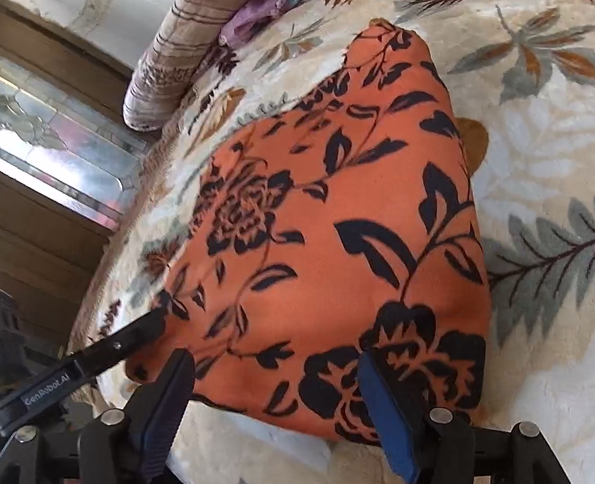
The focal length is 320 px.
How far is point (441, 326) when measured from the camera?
0.115 m

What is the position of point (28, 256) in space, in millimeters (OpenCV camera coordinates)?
(-846, 26, 755)

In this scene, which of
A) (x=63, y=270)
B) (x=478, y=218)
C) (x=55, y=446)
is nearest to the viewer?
(x=55, y=446)

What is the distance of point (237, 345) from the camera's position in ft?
0.568

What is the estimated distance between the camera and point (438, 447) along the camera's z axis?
0.204 feet

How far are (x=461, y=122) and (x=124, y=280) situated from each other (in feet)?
1.727

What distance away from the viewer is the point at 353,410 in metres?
0.117

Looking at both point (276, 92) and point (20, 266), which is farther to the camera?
point (20, 266)

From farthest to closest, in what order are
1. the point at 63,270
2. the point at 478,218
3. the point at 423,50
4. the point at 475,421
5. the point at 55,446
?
the point at 63,270 → the point at 423,50 → the point at 478,218 → the point at 475,421 → the point at 55,446

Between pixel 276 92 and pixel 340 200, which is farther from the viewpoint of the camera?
pixel 276 92

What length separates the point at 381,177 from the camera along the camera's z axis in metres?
0.159

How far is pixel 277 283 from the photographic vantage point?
0.176m

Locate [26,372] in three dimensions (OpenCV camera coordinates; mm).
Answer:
(-208, 97, 166)

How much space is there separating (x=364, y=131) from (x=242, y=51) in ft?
1.726

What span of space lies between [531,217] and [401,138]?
0.086 meters

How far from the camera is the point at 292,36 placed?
1.592ft

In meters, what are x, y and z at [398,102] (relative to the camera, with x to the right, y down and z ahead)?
(0.061, -0.084, 0.174)

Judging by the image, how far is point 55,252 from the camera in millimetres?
822

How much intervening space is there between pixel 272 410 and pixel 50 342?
3.506ft

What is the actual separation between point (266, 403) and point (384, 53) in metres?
0.245

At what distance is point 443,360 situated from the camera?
0.108 m

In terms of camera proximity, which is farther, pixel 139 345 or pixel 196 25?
pixel 196 25

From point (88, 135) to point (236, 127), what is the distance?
32.40 inches
